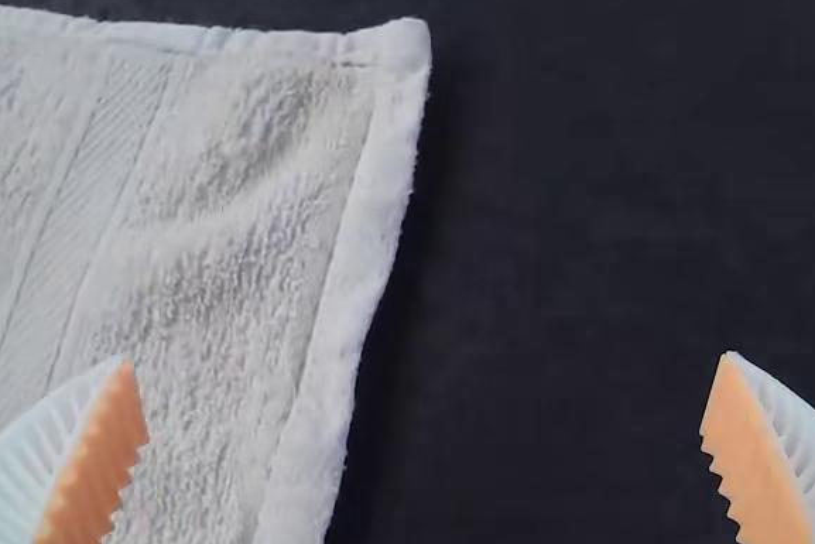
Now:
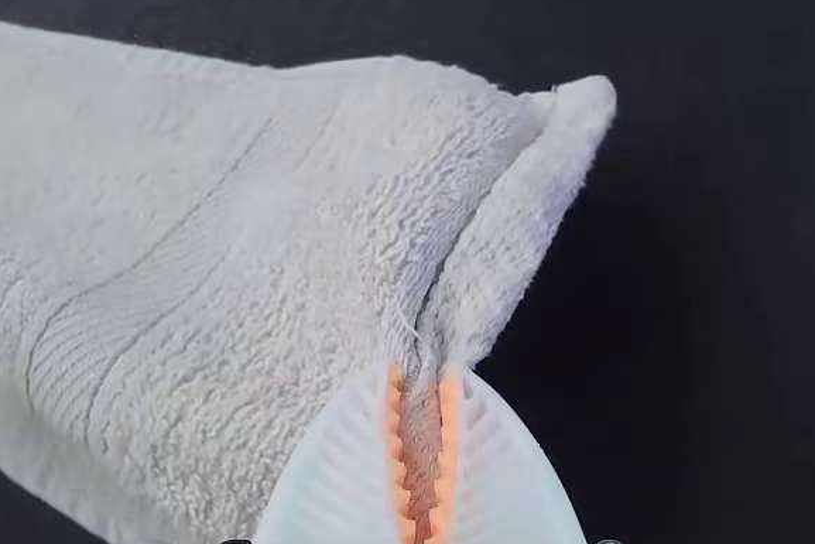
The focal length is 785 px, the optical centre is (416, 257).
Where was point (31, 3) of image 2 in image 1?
out of view
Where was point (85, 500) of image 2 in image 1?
out of view
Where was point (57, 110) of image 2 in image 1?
out of view
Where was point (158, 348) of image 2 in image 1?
out of view
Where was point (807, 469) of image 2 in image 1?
out of view
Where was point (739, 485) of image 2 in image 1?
out of view
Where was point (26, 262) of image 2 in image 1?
out of view
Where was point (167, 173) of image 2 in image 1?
out of view
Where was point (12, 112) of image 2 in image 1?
out of view
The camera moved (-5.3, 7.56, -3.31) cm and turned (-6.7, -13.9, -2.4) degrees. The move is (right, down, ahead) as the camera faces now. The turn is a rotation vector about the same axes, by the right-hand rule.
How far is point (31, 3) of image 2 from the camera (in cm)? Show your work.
Same point in image 1: out of view, so can't triangulate
Estimated depth ≈ 26.3 cm
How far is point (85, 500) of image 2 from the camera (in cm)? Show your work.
Same point in image 1: out of view, so can't triangulate
Estimated depth ≈ 17.3 cm
